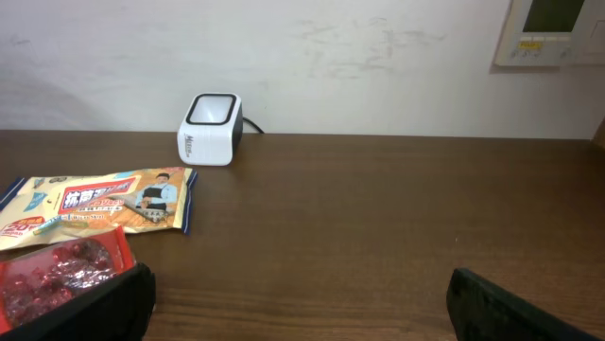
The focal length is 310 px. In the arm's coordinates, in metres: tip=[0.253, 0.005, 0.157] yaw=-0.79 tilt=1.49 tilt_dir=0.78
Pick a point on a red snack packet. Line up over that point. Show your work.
Red snack packet: pixel (47, 276)
Where the gripper would land: below the image
Offset right in the image ≈ -0.211 m
Offset up in the image ≈ 0.111 m
Image right, in the arm's axes = (cos(yaw), sin(yaw)) = (cos(-0.79), sin(-0.79)) = (0.704, -0.710)
Image up, in the arm's axes = (-sin(yaw), cos(yaw)) = (0.710, 0.704)
Move = offset right × image right + offset up × image up = -0.211 × (0.704, -0.710) + 0.111 × (0.710, 0.704) = (-0.070, 0.228) m
New position = tip + move = (0.253, 0.005) + (-0.070, 0.228) = (0.183, 0.233) m
Distance to move = √((-0.070)² + 0.228²) = 0.239 m
Lined up to begin with (within 0.02 m)? 0.239 ≥ 0.02, so no
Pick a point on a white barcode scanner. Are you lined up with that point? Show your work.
White barcode scanner: pixel (209, 136)
Where the gripper would land: below the image
Offset right in the image ≈ -0.145 m
Offset up in the image ≈ 0.383 m
Image right, in the arm's axes = (cos(yaw), sin(yaw)) = (cos(-0.79), sin(-0.79)) = (0.704, -0.710)
Image up, in the arm's axes = (-sin(yaw), cos(yaw)) = (0.710, 0.704)
Move = offset right × image right + offset up × image up = -0.145 × (0.704, -0.710) + 0.383 × (0.710, 0.704) = (0.170, 0.373) m
New position = tip + move = (0.253, 0.005) + (0.170, 0.373) = (0.423, 0.378) m
Distance to move = √(0.170² + 0.373²) = 0.410 m
Lined up (within 0.02 m)? 0.410 ≥ 0.02, so no
